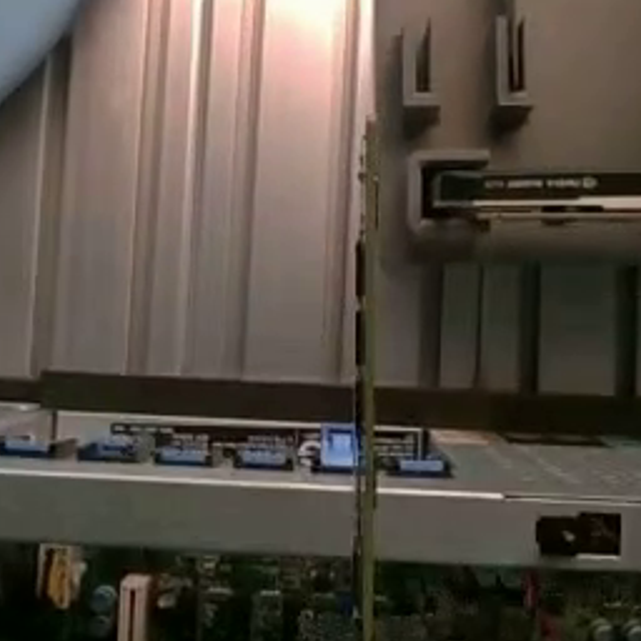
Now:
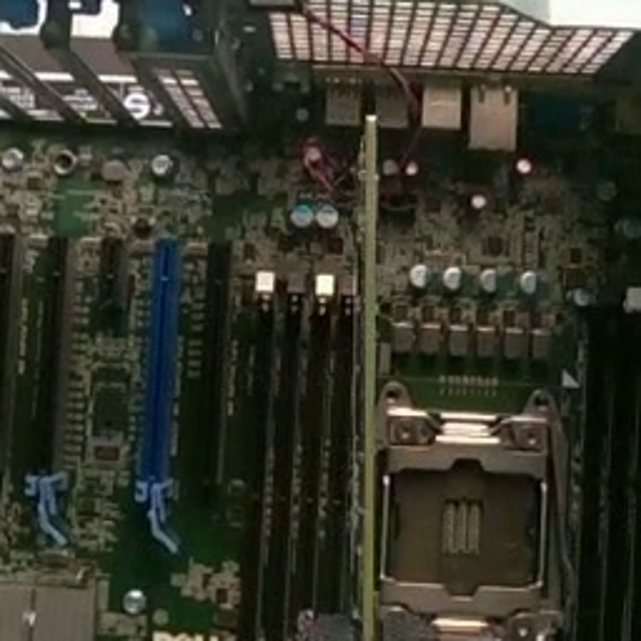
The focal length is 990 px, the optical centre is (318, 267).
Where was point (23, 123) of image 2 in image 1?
hidden
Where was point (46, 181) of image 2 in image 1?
hidden
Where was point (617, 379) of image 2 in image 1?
out of view
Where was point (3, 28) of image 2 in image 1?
hidden
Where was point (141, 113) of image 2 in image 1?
hidden
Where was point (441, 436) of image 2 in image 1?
out of view
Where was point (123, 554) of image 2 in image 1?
out of view
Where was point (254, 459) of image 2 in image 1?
out of view
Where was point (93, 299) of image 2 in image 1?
out of view
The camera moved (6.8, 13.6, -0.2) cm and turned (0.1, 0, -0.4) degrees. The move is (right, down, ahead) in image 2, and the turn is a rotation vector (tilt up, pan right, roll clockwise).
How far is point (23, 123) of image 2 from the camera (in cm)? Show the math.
In image 1: hidden, so can't triangulate
Depth: about 38.3 cm
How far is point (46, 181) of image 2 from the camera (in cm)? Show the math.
In image 1: hidden, so can't triangulate
Depth: about 38.2 cm
